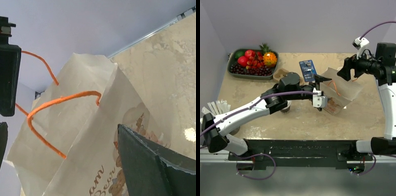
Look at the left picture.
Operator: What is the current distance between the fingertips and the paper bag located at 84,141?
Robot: approx. 9.8 centimeters
